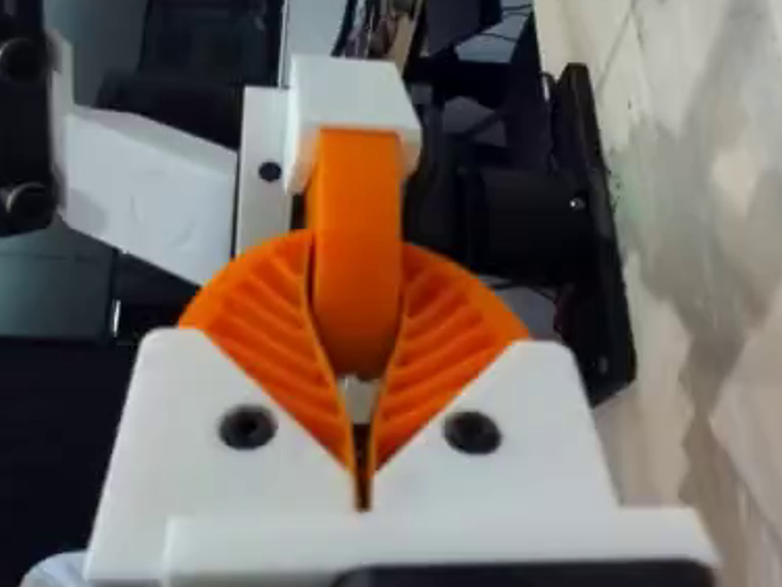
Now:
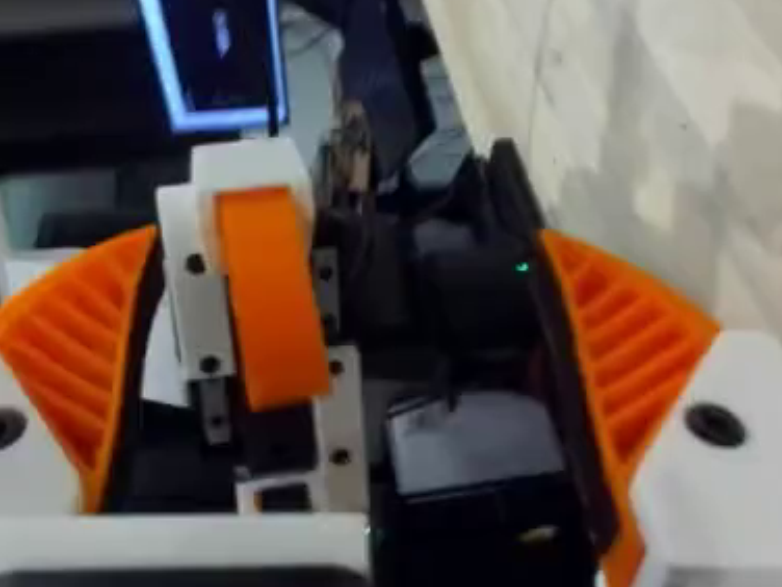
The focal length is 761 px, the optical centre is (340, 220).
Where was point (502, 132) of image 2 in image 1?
[577, 55]
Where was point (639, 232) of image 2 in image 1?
[707, 204]
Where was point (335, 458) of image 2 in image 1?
hidden
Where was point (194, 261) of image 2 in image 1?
[267, 168]
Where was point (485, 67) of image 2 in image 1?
out of view
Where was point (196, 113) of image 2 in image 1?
out of view
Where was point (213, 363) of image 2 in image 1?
hidden
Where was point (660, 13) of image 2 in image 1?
out of view
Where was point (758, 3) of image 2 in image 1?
out of view
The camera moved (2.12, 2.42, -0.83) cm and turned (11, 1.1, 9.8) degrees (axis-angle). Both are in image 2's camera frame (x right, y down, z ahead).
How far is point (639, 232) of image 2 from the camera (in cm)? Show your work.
In image 1: (707, 204)
Lens distortion: small
With the camera's turn undone = (707, 204) rotated by (-11, -1.1, -9.8) degrees = (696, 289)
Disparity in x = 696 - 639 = 57 px
Pixels from centre = 696 - 340 = 356 px
Depth = (focal length × move right - pixels from centre × move ahead) / disparity = (761 × 2.12 - 356 × (-0.83)) / 57 = (1613.32 - (-295.48)) / 57 = 1908.8 / 57 = 33.5 cm
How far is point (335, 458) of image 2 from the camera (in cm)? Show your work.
In image 1: hidden, so can't triangulate
Depth by eye ≈ 29.9 cm
